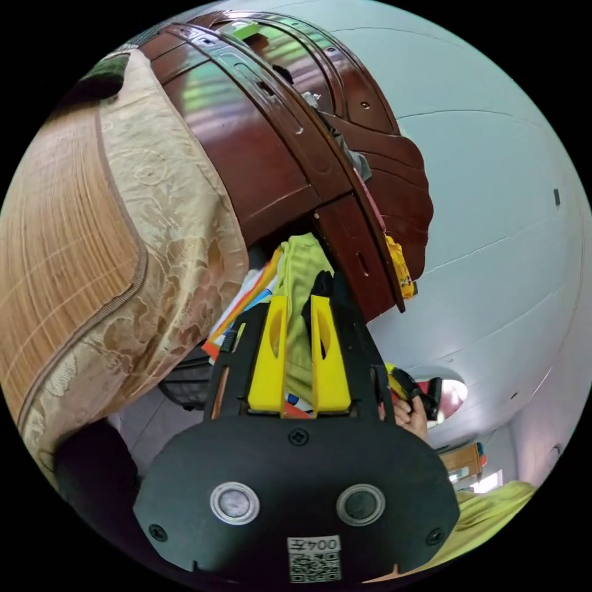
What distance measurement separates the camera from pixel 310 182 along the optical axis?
0.337 meters

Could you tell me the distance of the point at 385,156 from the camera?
38.5 centimetres

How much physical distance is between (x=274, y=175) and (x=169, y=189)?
21.9cm

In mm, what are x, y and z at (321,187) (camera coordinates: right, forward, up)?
(55, 345, 256)

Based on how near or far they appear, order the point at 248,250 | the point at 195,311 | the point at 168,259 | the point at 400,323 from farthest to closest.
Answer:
the point at 400,323, the point at 248,250, the point at 195,311, the point at 168,259

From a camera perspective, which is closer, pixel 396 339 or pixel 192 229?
pixel 192 229

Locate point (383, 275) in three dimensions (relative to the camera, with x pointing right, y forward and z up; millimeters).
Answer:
(244, 455, 72)

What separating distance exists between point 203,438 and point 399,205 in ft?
2.120

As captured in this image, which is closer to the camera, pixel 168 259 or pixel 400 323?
pixel 168 259

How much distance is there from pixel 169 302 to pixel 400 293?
1.871 ft

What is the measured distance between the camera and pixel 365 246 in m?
0.418

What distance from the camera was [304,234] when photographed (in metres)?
0.396

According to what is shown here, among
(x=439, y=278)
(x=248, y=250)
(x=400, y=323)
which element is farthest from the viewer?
(x=400, y=323)

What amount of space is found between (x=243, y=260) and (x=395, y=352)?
911 mm

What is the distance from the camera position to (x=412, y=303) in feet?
2.351

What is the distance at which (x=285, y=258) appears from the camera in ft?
1.064

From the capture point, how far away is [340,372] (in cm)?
7.3

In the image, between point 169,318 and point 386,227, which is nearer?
point 169,318

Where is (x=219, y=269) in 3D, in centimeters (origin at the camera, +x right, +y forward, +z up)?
(-15.1, 31.9, 6.2)

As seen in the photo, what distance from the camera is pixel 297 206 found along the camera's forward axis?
13.96 inches

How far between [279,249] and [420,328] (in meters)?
0.819

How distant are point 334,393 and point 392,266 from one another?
1.536 feet

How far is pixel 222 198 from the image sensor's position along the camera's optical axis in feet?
0.983
